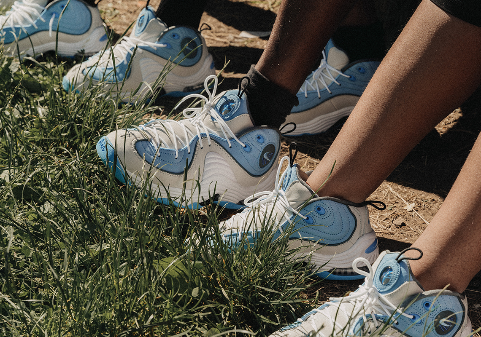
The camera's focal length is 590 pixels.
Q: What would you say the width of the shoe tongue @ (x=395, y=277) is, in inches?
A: 2.5 in
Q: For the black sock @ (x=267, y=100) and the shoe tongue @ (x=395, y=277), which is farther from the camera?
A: The black sock
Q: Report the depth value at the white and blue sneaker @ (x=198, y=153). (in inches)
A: 37.8 in
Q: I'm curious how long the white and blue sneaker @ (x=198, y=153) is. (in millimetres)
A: 293 mm
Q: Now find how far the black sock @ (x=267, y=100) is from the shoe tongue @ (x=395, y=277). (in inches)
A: 14.3 in
